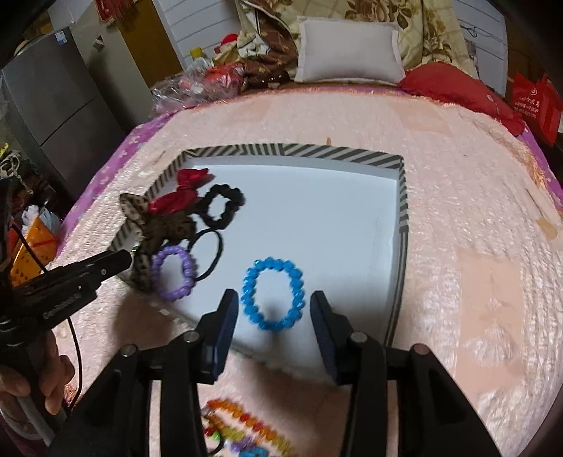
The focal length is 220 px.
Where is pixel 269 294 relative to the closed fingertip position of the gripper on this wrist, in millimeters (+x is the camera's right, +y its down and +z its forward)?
(-3, 10, 53)

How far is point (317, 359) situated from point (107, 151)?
156.6cm

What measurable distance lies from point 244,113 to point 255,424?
1.799 ft

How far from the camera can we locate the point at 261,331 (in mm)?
165

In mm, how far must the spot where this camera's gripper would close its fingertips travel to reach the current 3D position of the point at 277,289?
54

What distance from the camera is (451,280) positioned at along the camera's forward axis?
141mm

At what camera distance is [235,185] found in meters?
0.278

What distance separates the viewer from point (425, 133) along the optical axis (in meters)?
0.259

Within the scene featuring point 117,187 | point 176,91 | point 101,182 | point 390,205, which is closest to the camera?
point 390,205

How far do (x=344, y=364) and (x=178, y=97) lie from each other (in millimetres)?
980

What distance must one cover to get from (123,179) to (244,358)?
0.512 metres

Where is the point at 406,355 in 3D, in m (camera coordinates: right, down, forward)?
(0.055, 0.047, 0.066)

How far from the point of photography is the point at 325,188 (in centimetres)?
23.4

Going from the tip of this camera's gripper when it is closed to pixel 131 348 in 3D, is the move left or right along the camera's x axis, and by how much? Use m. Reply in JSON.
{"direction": "left", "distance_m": 0.057}

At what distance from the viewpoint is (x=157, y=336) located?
0.183m

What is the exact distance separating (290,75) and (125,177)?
671 mm

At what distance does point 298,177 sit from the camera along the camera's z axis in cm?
25.4

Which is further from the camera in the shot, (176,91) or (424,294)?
(176,91)

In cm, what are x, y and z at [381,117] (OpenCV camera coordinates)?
(20.0, -22.4, 30.9)

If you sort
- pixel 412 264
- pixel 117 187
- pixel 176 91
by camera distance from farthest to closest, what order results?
1. pixel 176 91
2. pixel 117 187
3. pixel 412 264

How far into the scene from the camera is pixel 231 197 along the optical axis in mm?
253

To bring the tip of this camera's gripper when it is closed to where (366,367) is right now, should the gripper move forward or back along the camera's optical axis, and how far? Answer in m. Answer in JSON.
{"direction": "back", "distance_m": 0.072}

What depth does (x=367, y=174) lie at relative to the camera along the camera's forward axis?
228 millimetres

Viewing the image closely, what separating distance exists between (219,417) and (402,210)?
23.7cm

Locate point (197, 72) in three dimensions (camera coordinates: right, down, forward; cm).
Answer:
(-32.8, -74.0, 69.0)

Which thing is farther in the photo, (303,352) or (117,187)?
(117,187)
